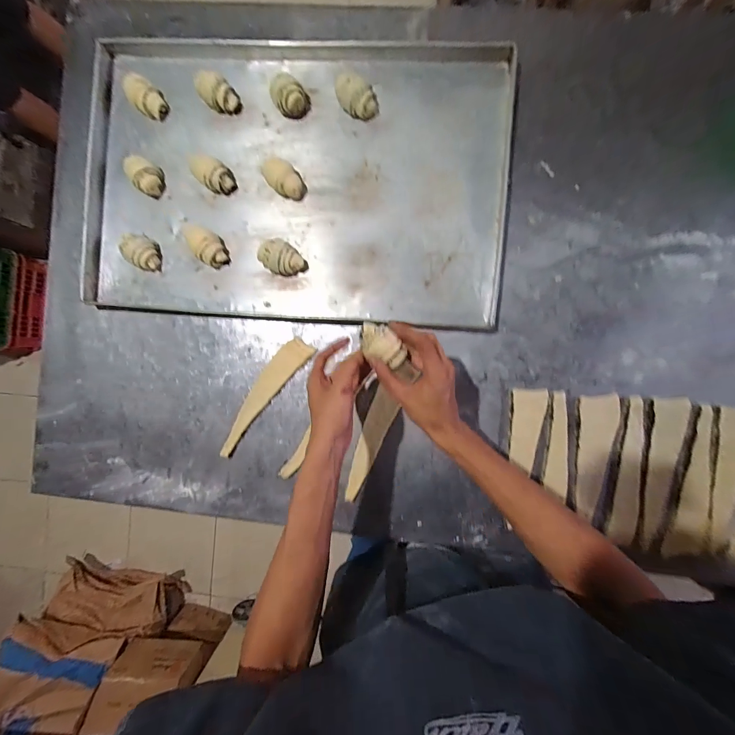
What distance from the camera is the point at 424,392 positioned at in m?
0.40

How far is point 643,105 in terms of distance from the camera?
0.51 meters

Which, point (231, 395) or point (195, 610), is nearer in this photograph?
point (231, 395)

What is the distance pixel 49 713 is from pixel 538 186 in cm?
177.7

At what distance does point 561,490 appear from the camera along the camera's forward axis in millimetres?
531

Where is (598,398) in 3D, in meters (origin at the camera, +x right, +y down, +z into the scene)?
(0.365, 0.049, 0.524)

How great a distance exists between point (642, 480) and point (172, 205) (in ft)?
2.98

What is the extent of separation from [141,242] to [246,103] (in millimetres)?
294

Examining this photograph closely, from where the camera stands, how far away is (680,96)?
509 millimetres

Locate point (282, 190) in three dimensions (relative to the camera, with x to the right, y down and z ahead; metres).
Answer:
(-0.138, -0.287, 0.538)

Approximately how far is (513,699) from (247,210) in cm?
67.4

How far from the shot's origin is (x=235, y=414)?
1.889 ft

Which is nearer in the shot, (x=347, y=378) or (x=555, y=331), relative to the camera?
(x=347, y=378)

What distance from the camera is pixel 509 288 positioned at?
538 millimetres

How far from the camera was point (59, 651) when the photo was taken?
1.09 meters

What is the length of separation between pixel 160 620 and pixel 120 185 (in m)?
1.42

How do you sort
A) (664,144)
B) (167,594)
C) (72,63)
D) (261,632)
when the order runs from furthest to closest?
(167,594), (72,63), (664,144), (261,632)

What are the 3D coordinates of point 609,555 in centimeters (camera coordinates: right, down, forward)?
(23.9, 18.6, 32.7)

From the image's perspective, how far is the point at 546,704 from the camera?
0.731 ft

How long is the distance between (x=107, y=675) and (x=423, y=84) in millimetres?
1683

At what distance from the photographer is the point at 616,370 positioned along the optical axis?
1.731ft

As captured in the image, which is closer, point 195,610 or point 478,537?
point 478,537

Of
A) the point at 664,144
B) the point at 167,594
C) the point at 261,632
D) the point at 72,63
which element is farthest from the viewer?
the point at 167,594
